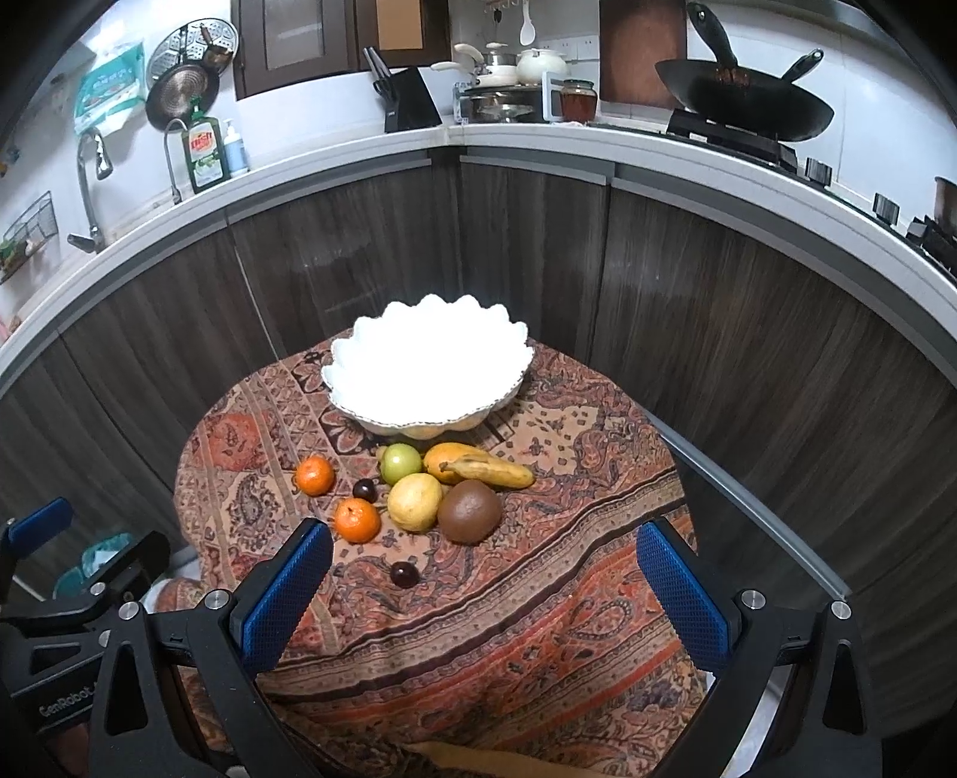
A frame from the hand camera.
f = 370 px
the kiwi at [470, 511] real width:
64 mm.
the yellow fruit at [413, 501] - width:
50 mm.
